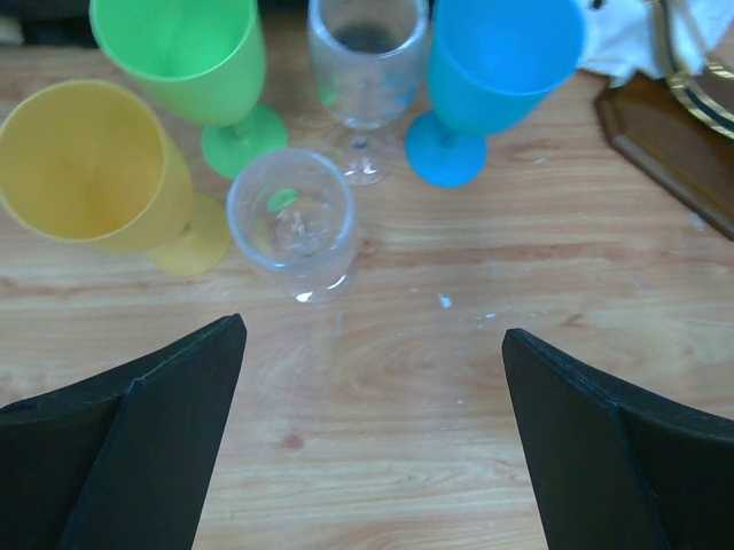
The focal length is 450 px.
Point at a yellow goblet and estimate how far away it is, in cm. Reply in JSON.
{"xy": [95, 177], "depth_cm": 28.4}
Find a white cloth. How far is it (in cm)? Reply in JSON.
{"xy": [621, 29], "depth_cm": 40.9}
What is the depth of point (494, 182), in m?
0.406
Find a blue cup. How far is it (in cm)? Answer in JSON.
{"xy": [502, 54], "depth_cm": 30.5}
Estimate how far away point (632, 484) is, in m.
0.075
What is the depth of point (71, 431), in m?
0.067
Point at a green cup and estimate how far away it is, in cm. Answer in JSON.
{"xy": [192, 52], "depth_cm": 30.5}
